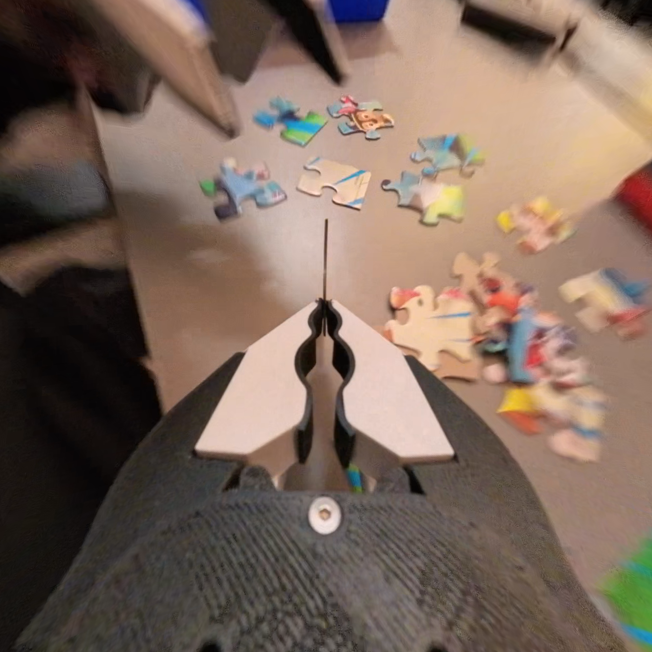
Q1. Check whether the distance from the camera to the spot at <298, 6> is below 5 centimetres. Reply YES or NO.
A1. NO

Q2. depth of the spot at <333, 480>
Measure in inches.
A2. 6 inches

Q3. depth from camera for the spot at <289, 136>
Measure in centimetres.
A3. 25 centimetres

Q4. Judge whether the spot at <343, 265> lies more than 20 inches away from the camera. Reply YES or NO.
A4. NO

